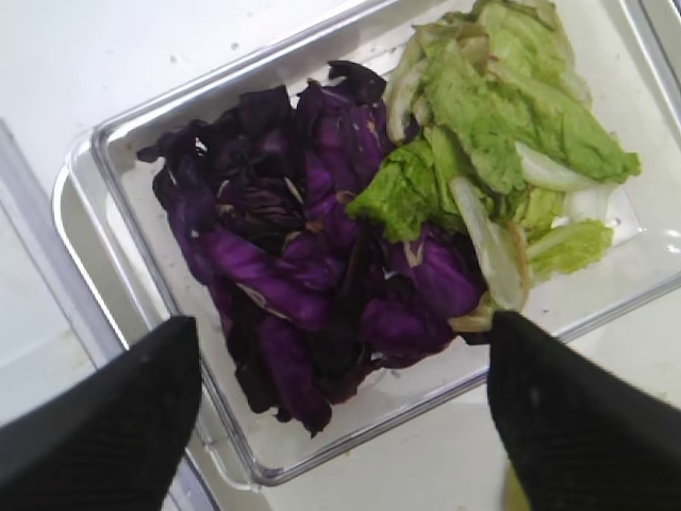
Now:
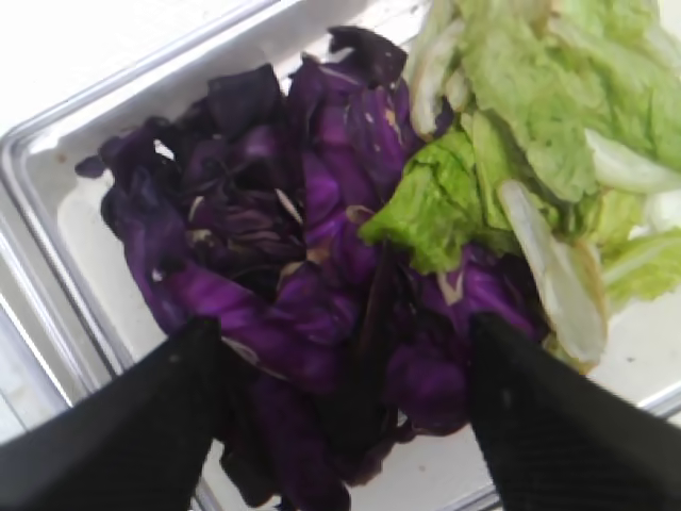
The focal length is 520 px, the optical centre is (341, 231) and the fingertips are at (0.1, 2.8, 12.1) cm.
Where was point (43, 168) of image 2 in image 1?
[117, 152]
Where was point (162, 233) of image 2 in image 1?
[199, 204]
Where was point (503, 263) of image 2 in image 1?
[454, 239]
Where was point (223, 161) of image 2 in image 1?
[246, 154]
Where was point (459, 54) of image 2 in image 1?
[422, 84]
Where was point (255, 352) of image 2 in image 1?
[264, 297]
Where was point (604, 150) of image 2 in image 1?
[530, 158]
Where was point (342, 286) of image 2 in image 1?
[331, 250]
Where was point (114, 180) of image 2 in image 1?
[164, 164]
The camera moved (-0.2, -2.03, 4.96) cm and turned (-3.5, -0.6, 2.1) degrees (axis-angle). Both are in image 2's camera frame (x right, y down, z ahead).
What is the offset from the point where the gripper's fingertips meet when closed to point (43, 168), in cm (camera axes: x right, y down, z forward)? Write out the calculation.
In image 1: (117, 152)
Lens distortion: small
With the camera's turn undone = (117, 152) rotated by (3.5, 0.6, -2.1) degrees = (118, 128)
Parallax in x = 118 - 43 = 75 px
Pixels from centre = 118 - 341 = -223 px
Depth = (focal length * move right - pixels from centre * move ahead) / parallax = (520 * (-0.2) - (-223) * 4.96) / 75 = (-104 - (-1106.08)) / 75 = 1002.08 / 75 = 13.4 cm
Right of the camera = (x - centre x) * depth / focal length = (43 - 341) * 13.4 / 520 = -7.7 cm
Down from the camera = (y - centre y) * depth / focal length = (168 - 231) * 13.4 / 520 = -1.6 cm
From the fingertips = (right, down, depth) - fingertips = (-7.7, -1.6, 13.4) - (0.1, 2.8, 12.1) = (-7.8, -4.4, 1.3) cm
Between the fingers? no
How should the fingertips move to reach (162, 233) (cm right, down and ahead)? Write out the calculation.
In image 1: (199, 204)
Lens distortion: small
With the camera's turn undone = (199, 204) rotated by (3.5, 0.6, -2.1) degrees = (203, 177)
Parallax in y = 177 - 233 = -56 px
Pixels from centre = 177 - 231 = -54 px
Depth = (focal length * move down - pixels from centre * move ahead) / parallax = (520 * (-2.03) - (-54) * 4.96) / (-56) = (-1055.6 - (-267.84)) / (-56) = -787.76 / (-56) = 14.1 cm
Right of the camera = (x - centre x) * depth / focal length = (162 - 341) * 14.1 / 520 = -4.9 cm
Down from the camera = (y - centre y) * depth / focal length = (233 - 231) * 14.1 / 520 = 0.1 cm
From the fingertips = (right, down, depth) - fingertips = (-4.9, 0.1, 14.1) - (0.1, 2.8, 12.1) = (-5.0, -2.7, 2.0) cm
Between the fingers? no
